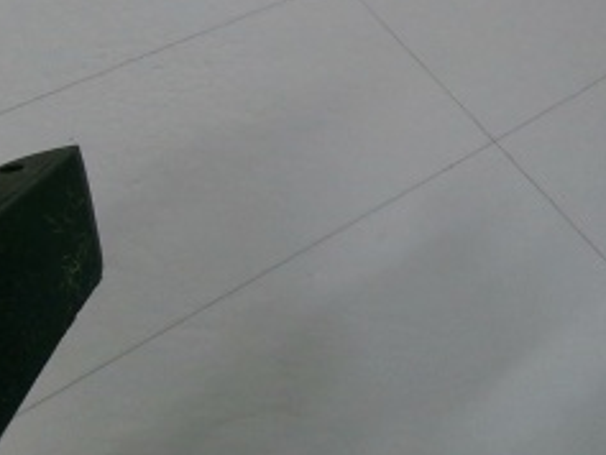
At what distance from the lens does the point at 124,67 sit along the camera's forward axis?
0.191 meters

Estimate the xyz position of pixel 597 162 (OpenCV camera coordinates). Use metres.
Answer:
(0.097, -0.022, 0.177)

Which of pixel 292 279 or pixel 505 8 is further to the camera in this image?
pixel 505 8

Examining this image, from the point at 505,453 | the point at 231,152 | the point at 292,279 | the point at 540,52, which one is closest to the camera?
the point at 505,453

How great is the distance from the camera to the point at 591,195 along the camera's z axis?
0.170 meters

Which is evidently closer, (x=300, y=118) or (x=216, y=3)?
(x=300, y=118)

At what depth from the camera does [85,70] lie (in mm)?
191

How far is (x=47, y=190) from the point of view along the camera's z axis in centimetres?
7.7

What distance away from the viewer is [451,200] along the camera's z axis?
16.9cm

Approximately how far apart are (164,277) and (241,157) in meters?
0.045

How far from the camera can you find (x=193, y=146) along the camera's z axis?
0.177 metres

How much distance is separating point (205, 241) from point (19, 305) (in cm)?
9.0

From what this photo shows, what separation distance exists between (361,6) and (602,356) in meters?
0.147

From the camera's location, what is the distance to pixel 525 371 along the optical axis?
14.5cm

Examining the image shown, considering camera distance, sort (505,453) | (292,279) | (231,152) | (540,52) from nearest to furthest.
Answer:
1. (505,453)
2. (292,279)
3. (231,152)
4. (540,52)

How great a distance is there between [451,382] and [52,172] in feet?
0.359

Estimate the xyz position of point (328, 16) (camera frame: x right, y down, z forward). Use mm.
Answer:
(10, -79, 205)

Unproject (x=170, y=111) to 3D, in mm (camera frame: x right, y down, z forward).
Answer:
(-43, -38, 183)

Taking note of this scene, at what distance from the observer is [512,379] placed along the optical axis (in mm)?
144

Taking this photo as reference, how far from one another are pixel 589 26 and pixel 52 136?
19.8 centimetres

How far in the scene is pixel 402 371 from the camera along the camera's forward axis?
0.474 feet

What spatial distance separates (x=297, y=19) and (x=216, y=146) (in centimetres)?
6.4

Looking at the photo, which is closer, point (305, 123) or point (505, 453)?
point (505, 453)
